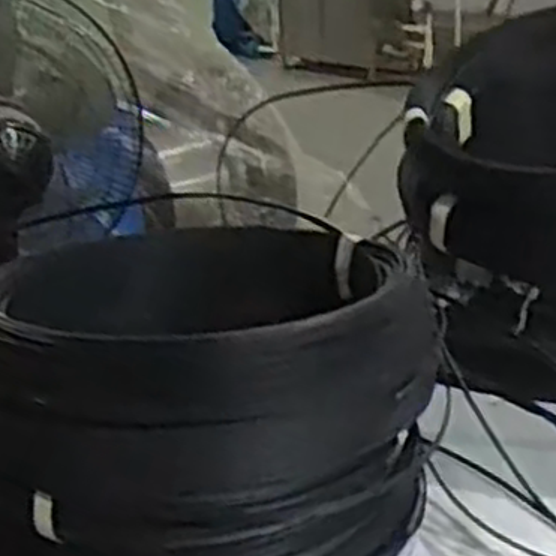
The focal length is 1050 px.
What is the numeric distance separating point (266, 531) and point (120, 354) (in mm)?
133

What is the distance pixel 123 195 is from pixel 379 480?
0.93 meters

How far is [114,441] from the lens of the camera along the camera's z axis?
572 mm

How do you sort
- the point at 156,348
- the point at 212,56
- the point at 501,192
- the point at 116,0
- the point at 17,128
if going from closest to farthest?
1. the point at 156,348
2. the point at 501,192
3. the point at 17,128
4. the point at 116,0
5. the point at 212,56

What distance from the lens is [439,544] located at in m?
0.66

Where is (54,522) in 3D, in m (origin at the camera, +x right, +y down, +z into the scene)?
(-0.126, 0.138, 0.585)

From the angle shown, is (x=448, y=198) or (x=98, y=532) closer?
(x=98, y=532)

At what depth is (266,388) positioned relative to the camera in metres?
0.57

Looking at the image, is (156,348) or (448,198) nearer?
(156,348)

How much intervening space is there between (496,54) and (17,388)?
0.53 metres

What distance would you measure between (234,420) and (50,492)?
111 mm

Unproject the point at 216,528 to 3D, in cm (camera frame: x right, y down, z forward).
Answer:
(-3.5, 14.2, 58.8)

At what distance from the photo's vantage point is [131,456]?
574mm

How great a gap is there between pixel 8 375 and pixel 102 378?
6.2 centimetres

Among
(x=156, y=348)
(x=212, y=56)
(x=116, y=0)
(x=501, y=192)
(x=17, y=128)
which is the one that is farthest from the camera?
(x=212, y=56)

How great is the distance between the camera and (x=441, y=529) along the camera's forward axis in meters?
0.68

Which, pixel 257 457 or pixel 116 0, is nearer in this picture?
pixel 257 457

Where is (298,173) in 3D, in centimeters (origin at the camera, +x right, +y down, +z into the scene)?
(3.4, -16.8, 169.5)

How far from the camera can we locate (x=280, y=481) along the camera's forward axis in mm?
585

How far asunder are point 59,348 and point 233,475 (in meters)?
0.12

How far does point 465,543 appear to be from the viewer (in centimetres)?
66.5

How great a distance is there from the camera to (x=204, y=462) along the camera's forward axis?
1.899 feet

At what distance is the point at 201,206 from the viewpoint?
1.68 metres
